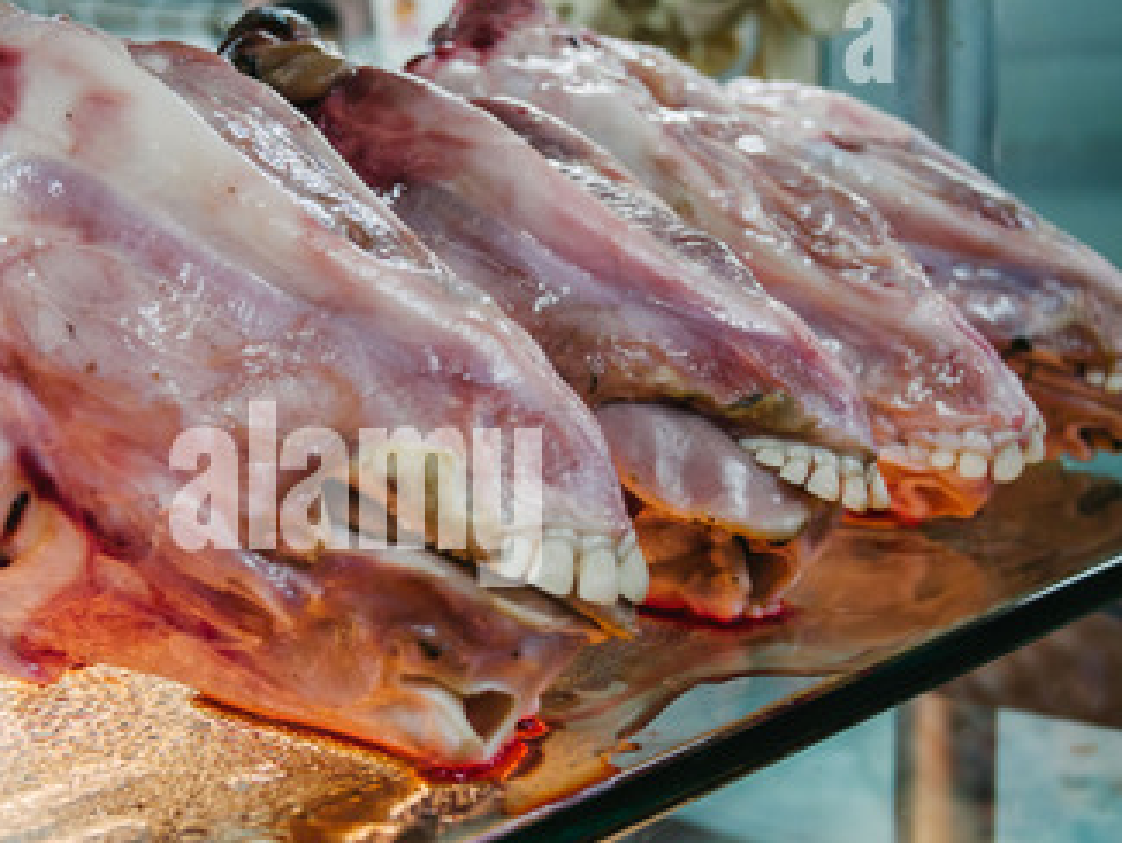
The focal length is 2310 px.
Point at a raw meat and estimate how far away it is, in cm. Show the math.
Position in the image: (612, 316)
Edge pixels: (253, 12), (819, 523)
Size in pixels = √((819 - 253)² + (523 - 12)²) = 763 px
True size ≈ 18.0 cm
Depth = focal length · true size / size in pixels = 2310 · 18.0 / 763 = 54.5 cm
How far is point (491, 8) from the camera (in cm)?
65.3
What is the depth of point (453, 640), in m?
0.481
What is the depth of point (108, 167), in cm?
47.6
